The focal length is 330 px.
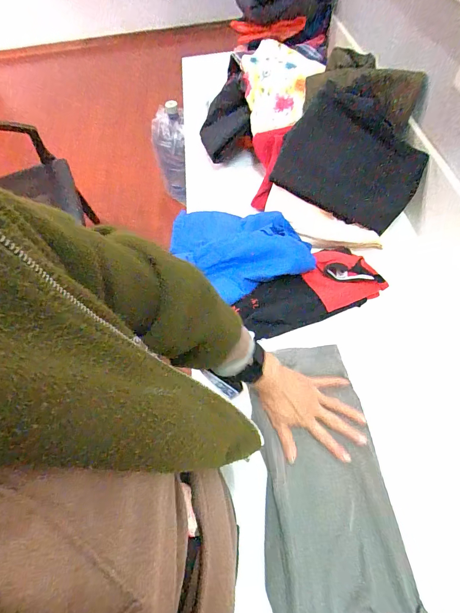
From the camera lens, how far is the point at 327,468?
460 mm

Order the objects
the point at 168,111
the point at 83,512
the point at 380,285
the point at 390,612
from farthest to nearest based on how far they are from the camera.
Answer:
1. the point at 168,111
2. the point at 380,285
3. the point at 390,612
4. the point at 83,512

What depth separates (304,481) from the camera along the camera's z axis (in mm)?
453

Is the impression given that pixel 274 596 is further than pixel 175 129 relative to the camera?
No

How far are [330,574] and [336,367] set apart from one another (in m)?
0.27

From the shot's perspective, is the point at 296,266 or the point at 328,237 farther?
the point at 328,237

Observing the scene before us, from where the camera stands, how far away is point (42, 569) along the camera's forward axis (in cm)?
12.2

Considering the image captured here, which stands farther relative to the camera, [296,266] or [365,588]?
[296,266]

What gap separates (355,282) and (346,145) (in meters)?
0.27

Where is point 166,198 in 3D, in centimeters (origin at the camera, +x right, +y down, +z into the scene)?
(-33.6, -57.1, 174.7)

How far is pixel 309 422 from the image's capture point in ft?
1.59

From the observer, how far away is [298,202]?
65.8 cm

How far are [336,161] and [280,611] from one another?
2.297ft

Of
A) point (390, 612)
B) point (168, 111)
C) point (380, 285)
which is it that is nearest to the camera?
point (390, 612)

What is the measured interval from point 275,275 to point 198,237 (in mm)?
172

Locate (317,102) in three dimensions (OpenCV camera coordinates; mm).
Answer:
(171, -401, 652)

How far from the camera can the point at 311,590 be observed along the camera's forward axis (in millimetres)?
389

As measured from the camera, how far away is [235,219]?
0.67 metres

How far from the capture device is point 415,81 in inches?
23.11

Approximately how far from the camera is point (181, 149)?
145.0cm

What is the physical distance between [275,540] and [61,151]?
7.802ft

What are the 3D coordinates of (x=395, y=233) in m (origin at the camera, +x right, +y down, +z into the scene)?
(0.338, -0.149, 0.675)

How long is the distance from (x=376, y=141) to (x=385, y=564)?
667 mm
